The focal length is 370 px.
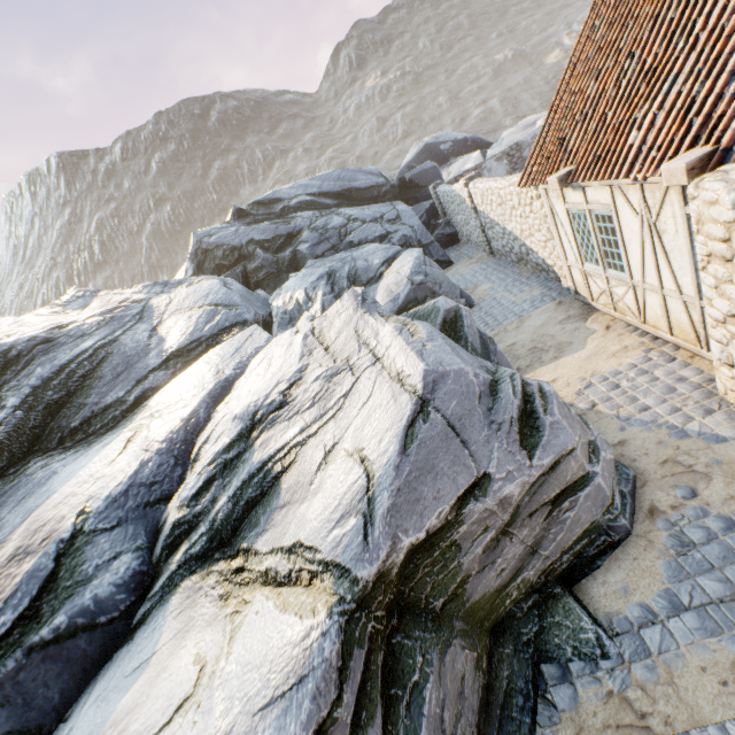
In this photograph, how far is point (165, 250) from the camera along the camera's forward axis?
74.5 metres

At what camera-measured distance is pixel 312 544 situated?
3.22 m

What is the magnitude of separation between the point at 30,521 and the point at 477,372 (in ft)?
22.7

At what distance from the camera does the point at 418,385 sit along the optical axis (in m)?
3.59

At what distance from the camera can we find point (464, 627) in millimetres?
3355

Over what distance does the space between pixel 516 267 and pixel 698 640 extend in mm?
11629

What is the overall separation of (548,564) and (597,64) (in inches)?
343

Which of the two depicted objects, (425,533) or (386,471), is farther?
(386,471)

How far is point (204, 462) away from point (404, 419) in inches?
122

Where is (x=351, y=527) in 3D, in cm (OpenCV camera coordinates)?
(-13, 132, 304)

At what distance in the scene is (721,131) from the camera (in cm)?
414

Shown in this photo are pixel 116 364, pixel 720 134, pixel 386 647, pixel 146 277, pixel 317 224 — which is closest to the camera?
pixel 386 647

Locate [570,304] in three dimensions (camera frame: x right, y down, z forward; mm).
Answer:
(5042, -1557, 9141)

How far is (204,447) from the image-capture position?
217 inches

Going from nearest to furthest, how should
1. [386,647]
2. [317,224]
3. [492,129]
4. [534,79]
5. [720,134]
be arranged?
[386,647] → [720,134] → [317,224] → [492,129] → [534,79]

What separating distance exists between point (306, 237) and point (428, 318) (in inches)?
534

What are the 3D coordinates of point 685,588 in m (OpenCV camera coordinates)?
(3.18, 2.21, 3.68)

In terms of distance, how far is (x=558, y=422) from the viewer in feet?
11.3

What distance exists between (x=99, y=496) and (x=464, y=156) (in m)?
28.5

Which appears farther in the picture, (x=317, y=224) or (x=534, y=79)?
(x=534, y=79)

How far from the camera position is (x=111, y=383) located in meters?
9.68

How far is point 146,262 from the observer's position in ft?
243

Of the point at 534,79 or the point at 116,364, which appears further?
the point at 534,79
